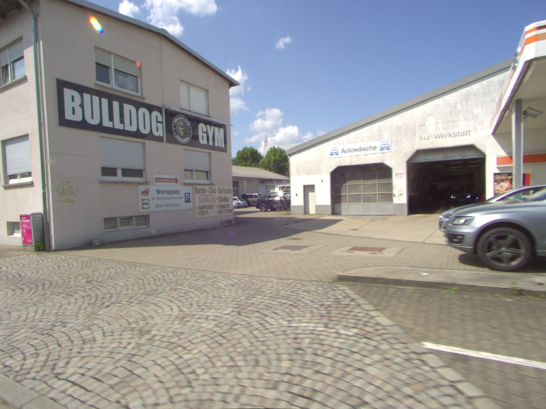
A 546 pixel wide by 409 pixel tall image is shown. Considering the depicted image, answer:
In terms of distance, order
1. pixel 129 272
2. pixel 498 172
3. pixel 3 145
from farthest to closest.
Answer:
pixel 498 172 > pixel 3 145 > pixel 129 272

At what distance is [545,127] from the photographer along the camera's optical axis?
1748cm

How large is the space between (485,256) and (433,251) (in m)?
2.24

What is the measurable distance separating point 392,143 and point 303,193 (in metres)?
6.61

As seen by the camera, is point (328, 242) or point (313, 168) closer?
point (328, 242)

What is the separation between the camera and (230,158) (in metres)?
17.9

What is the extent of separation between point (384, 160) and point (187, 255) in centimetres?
1601

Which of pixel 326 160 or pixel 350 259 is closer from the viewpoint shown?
pixel 350 259

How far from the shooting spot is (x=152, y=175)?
1325cm

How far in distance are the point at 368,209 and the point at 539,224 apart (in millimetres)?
16867

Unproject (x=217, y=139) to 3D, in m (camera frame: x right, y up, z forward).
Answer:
(-2.84, 3.18, 16.96)

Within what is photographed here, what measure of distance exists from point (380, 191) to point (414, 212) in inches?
113

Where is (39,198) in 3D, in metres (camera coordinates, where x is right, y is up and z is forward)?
(-7.38, 0.19, 10.24)

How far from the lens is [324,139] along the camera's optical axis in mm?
23047

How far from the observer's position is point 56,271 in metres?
7.00

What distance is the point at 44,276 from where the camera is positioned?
6427 millimetres

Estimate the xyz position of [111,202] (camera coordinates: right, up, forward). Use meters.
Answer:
(-5.74, 0.06, 11.65)

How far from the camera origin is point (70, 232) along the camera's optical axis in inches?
406

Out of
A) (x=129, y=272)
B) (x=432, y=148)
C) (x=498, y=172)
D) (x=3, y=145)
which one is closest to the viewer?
(x=129, y=272)

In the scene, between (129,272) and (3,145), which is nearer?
(129,272)

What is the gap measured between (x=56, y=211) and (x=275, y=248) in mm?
6815

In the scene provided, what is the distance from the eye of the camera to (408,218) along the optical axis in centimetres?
1869

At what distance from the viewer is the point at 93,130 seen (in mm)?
11031
